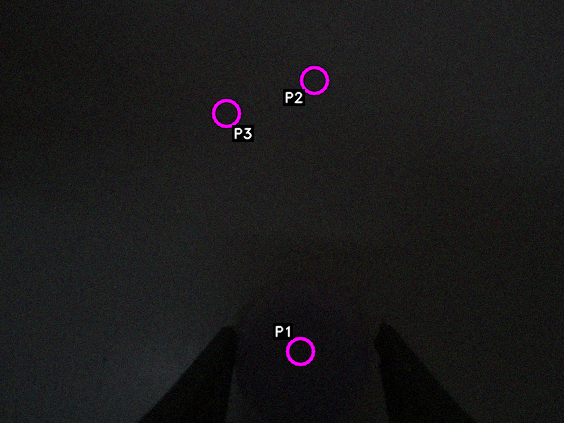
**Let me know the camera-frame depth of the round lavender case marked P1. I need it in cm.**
Approx. 8.4 cm.

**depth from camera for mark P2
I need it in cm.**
Approx. 11.3 cm.

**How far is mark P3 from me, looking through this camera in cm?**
Approx. 11.4 cm.

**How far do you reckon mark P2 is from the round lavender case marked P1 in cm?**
Approx. 11.1 cm.

